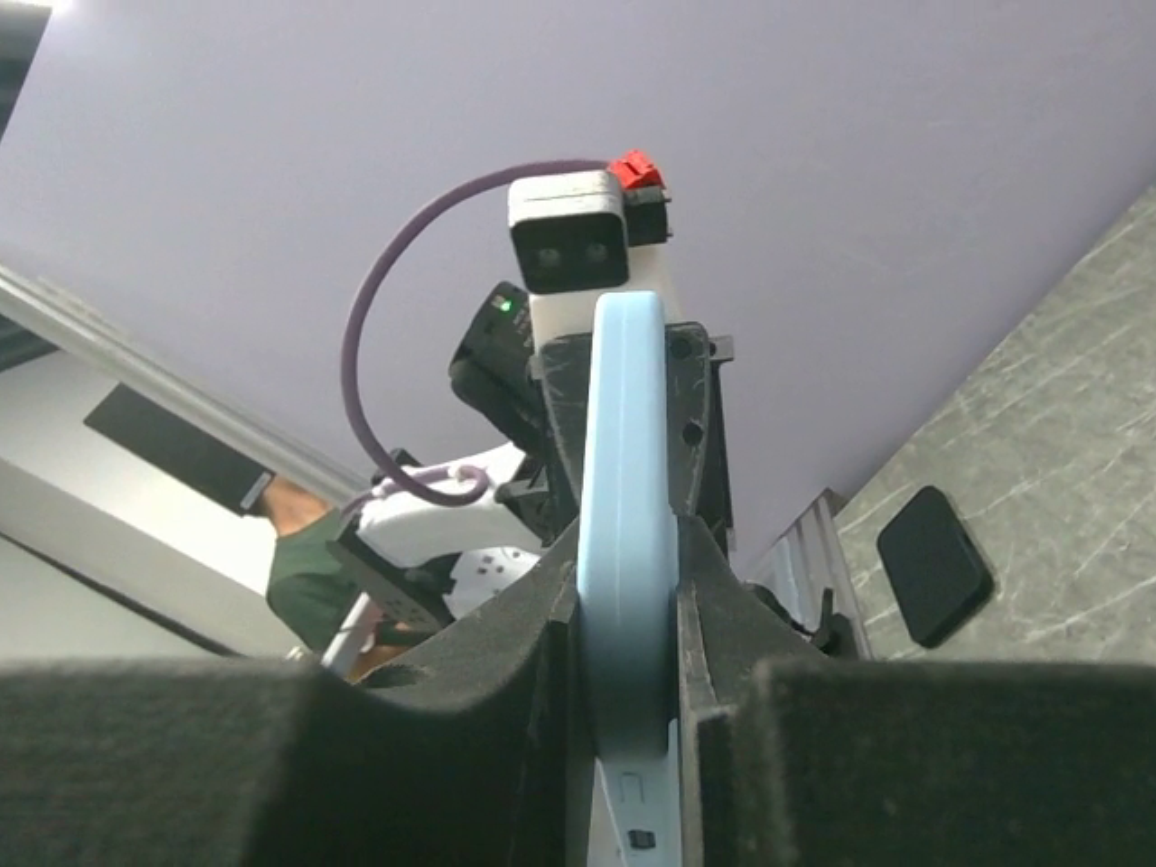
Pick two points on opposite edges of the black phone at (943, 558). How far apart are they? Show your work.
Actual size ~ 7.6 cm
Edge pixels: (893, 588), (973, 541)
Size in pixels = sqrt((973 - 893)**2 + (588 - 541)**2) = 93 px
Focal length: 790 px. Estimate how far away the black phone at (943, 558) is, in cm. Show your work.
Distance from the camera = focal length * actual size / size in pixels = 790 * 7.6 / 93 = 64.6 cm
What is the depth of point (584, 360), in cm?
28.5
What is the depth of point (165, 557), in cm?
304.6
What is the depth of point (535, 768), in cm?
7.2
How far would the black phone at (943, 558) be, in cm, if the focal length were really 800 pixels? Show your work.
Distance from the camera = focal length * actual size / size in pixels = 800 * 7.6 / 93 = 65.4 cm
